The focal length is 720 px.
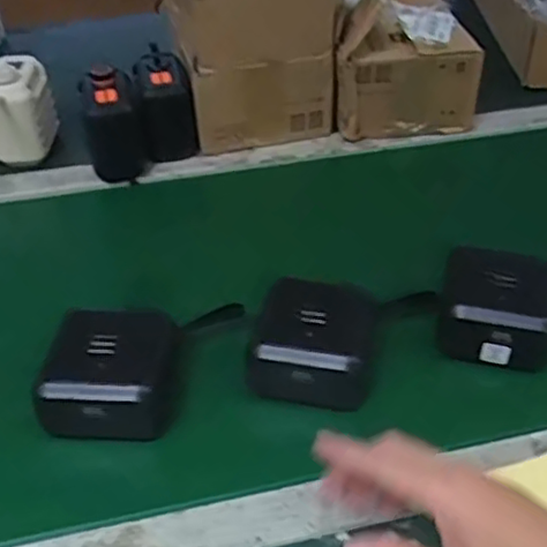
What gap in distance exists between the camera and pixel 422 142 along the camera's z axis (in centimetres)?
81.7

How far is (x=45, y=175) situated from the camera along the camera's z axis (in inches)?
30.11

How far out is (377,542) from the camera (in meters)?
0.343

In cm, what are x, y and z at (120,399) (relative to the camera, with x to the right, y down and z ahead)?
(-10.4, 8.6, 49.5)

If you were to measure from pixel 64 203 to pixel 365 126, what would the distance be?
367 millimetres

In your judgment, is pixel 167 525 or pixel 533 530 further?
pixel 167 525

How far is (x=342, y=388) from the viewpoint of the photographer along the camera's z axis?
516mm

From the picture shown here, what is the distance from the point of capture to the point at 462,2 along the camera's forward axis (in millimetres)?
1075

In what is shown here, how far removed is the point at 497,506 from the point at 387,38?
1.871 ft

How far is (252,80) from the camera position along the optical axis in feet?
2.463

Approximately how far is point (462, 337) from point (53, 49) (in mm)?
668

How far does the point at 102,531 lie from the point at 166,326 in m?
0.154

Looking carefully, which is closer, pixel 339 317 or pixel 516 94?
pixel 339 317

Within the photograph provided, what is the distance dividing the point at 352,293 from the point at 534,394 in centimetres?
16.8

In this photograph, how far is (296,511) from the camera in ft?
1.542

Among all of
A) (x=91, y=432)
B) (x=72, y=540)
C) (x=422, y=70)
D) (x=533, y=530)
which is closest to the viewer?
(x=533, y=530)

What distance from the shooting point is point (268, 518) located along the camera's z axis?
46.8 cm

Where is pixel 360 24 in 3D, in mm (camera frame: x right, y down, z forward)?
(90, -256, 729)

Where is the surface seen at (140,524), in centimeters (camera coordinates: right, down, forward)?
(-8.5, 16.1, 46.8)

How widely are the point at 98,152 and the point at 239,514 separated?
0.440 meters

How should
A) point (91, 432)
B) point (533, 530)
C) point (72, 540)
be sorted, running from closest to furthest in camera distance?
point (533, 530), point (72, 540), point (91, 432)

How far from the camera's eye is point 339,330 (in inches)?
21.07
